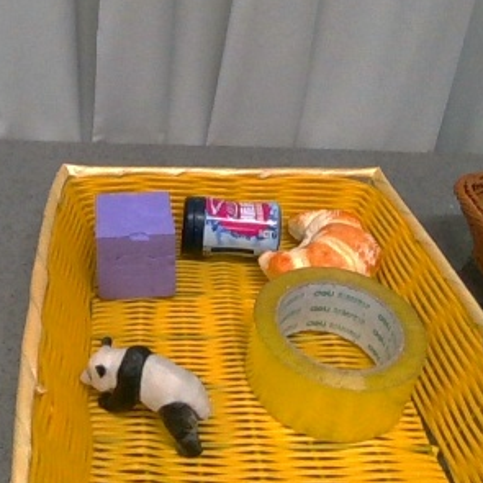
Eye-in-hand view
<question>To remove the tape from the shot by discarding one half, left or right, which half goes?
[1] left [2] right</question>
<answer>2</answer>
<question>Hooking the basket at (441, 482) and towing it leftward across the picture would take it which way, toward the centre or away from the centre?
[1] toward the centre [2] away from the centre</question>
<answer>1</answer>
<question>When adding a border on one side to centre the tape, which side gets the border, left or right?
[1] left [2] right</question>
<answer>2</answer>
